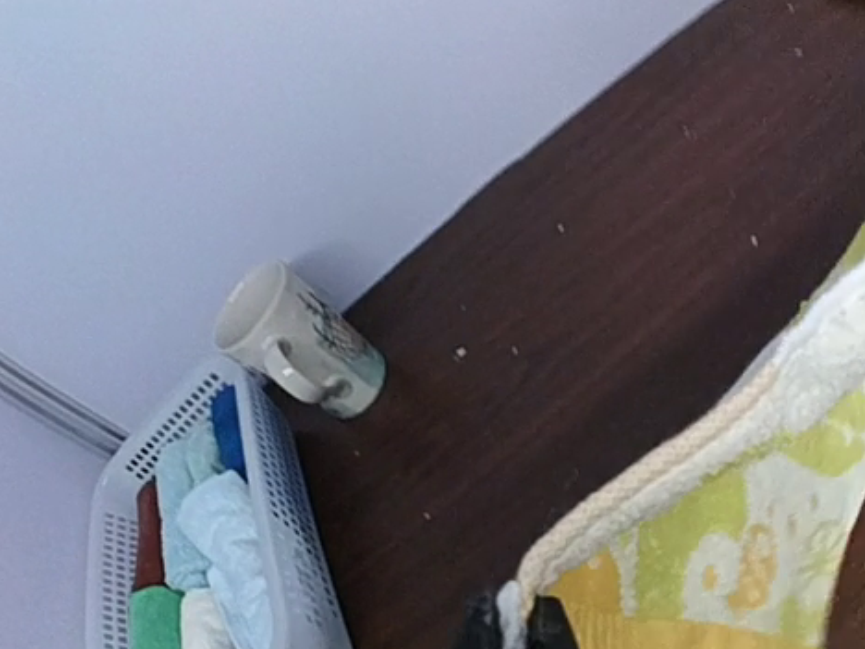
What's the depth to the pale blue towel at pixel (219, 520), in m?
About 0.410 metres.
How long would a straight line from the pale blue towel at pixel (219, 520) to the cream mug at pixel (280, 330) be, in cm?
About 15.4 centimetres.
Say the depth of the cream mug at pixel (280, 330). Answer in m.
About 0.460 metres.
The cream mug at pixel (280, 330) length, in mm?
About 160 millimetres.
